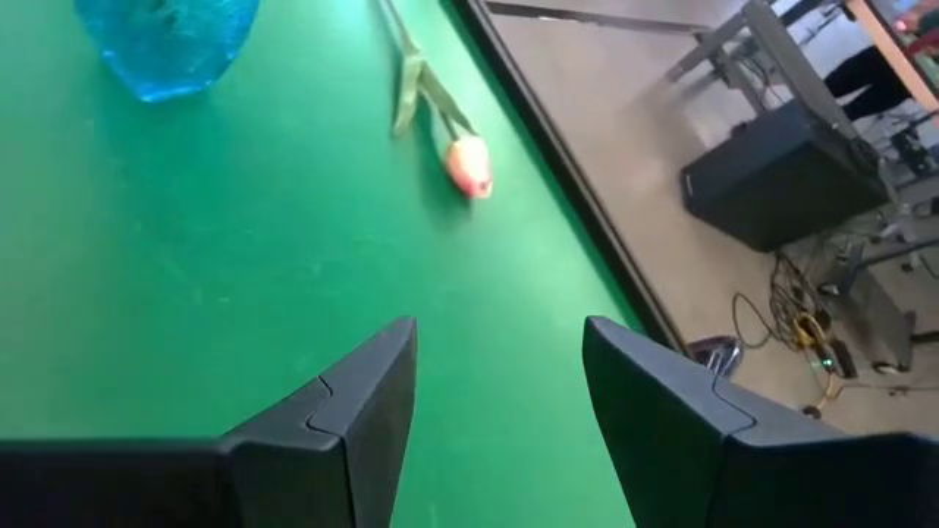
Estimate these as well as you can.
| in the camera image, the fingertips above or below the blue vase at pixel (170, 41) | below |
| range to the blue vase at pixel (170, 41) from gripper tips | 23.6 cm |
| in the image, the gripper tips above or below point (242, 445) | above |
